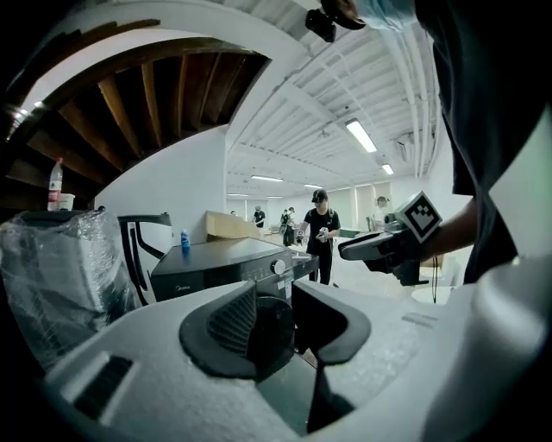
Find the distance between the spot at pixel (372, 172) and the camera. Use cm.
392 cm

What's the as-the-crow-flies distance from the spot at pixel (329, 262) to the spot at pixel (372, 172) (cm)?
421 cm

How big is the depth gap between the spot at pixel (392, 205) and the spot at pixel (312, 117) (cm)?
201 cm

